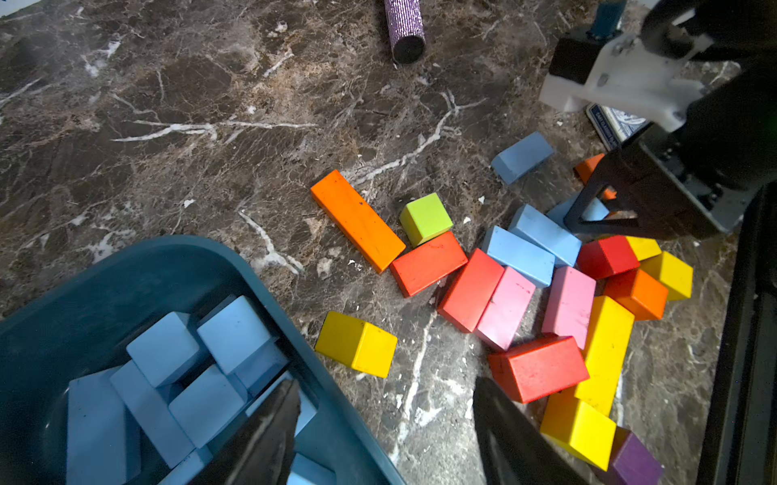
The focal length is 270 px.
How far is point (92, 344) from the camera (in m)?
0.170
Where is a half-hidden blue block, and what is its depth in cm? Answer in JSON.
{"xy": [514, 251], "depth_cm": 23.9}
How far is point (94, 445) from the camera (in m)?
0.155
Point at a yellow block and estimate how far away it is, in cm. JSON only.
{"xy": [352, 340], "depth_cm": 18.7}
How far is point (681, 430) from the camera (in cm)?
22.7
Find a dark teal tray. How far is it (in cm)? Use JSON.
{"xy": [66, 337], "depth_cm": 15.3}
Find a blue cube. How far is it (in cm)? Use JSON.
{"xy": [527, 154], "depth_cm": 27.6}
